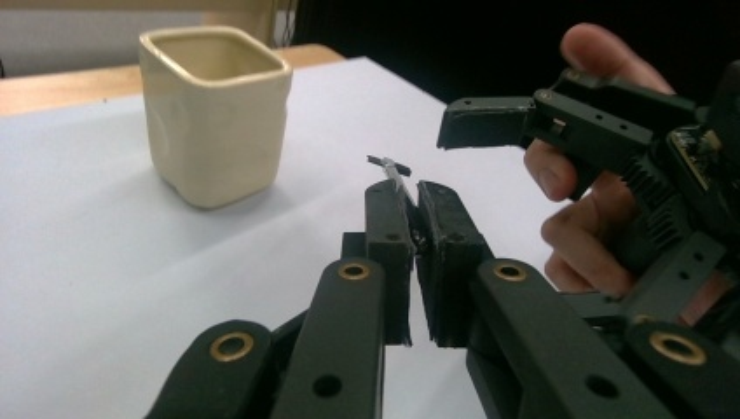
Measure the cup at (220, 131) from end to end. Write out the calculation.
Physical size: about 13.2 cm
Opposite edges: (213, 27), (225, 203)
Apparent size = sqrt((225 - 213)^2 + (203 - 27)^2) = 176 px
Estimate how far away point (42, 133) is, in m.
0.307
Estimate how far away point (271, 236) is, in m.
0.293
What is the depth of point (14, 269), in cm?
22.1
